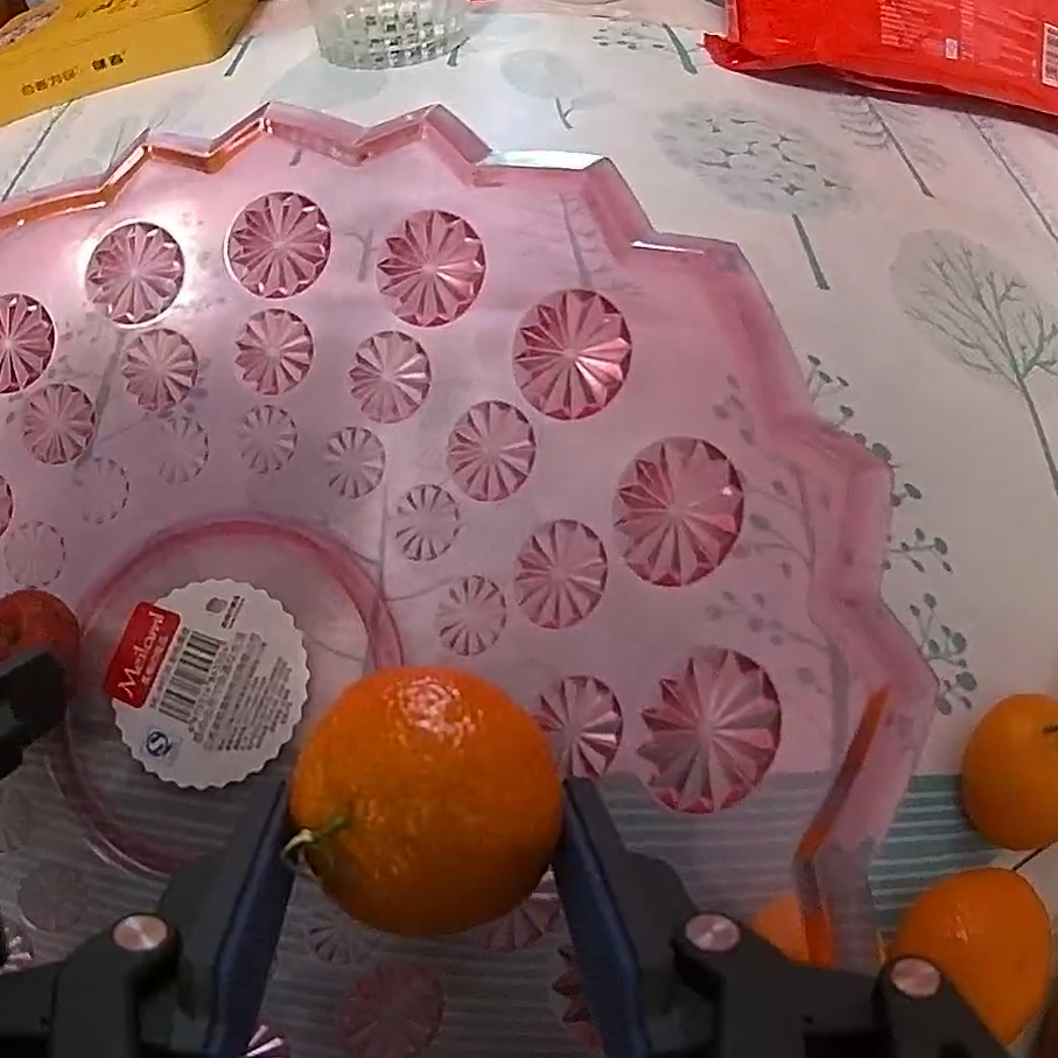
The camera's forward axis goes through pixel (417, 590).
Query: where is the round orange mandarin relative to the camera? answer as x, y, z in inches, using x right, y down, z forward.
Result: (0.0, 1.0, 3.9)
